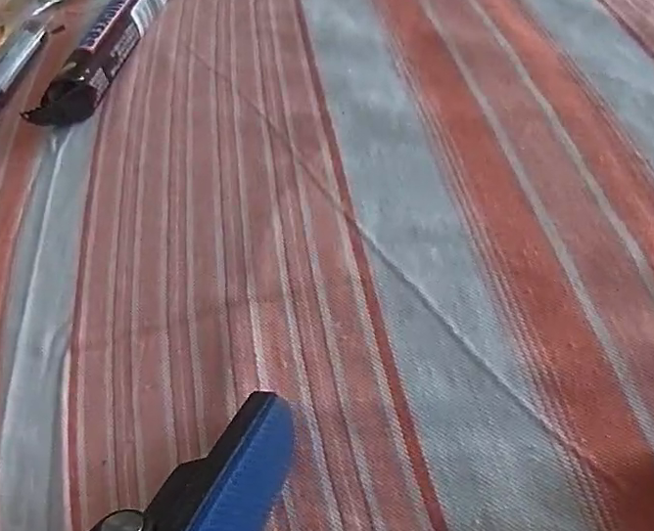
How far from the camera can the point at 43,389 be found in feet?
0.487

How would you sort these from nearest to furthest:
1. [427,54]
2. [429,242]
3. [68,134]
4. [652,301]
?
[652,301] < [429,242] < [427,54] < [68,134]

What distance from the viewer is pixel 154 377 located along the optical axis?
14.3 centimetres

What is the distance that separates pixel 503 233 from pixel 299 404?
64 millimetres

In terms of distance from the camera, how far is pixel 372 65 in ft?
0.639

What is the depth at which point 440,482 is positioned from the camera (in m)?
0.113

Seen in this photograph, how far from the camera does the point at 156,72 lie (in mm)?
223

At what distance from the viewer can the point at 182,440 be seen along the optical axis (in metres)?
0.131

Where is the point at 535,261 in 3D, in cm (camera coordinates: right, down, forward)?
(4.9, -0.1, 13.7)

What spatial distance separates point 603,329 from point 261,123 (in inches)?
4.75

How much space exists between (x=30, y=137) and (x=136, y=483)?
15.3 centimetres

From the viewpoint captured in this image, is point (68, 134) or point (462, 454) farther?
point (68, 134)

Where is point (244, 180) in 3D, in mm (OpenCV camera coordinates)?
(-25, -24, 175)

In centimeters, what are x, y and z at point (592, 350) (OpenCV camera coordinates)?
(5.6, 1.9, 12.0)

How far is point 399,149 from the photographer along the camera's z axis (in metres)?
0.168

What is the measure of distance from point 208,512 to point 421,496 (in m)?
0.047

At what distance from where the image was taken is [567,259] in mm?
135

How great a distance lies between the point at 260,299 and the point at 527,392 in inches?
2.63

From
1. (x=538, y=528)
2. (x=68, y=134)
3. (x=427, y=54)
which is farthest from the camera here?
(x=68, y=134)

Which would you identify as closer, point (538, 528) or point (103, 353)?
point (538, 528)

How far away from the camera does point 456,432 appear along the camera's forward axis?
0.387 feet

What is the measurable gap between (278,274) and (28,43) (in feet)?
0.629

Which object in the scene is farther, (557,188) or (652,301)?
(557,188)
